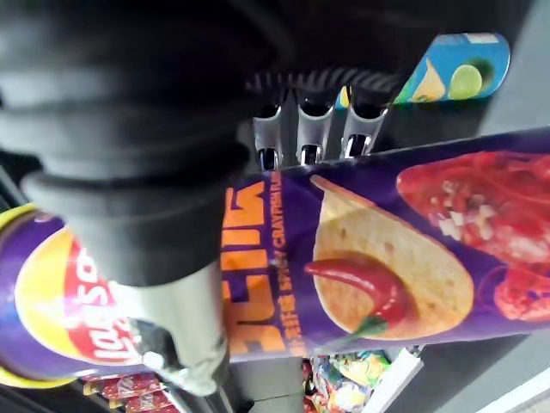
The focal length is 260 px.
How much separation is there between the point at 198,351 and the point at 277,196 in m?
0.06

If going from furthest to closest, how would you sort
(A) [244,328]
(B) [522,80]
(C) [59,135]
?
1. (B) [522,80]
2. (A) [244,328]
3. (C) [59,135]

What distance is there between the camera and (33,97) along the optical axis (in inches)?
1.60

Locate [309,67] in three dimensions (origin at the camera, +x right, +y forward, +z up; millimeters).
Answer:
(11, 68, 39)

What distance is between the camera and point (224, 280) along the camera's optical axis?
0.09 meters

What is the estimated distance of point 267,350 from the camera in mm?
92

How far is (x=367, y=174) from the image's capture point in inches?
3.84

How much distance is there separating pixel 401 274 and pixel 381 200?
0.03m

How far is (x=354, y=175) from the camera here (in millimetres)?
98

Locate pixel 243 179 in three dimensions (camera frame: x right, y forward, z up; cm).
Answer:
(-1.0, 10.4, 1.5)

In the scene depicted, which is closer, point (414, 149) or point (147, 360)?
point (147, 360)

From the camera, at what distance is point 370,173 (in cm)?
9.7

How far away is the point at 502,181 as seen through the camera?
8.6cm

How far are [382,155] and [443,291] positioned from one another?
0.05 meters

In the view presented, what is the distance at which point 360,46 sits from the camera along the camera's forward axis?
0.208 feet

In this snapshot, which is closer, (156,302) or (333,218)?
(156,302)

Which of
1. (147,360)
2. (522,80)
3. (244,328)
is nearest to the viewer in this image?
(147,360)

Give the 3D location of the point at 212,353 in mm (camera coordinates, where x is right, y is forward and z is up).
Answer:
(-16, 76, -40)

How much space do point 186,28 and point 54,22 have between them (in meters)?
0.02

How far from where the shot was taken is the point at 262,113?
13.1cm

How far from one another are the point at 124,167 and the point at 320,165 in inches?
3.00

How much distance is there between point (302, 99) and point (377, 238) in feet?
0.24

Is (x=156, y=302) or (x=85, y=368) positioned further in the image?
(x=85, y=368)
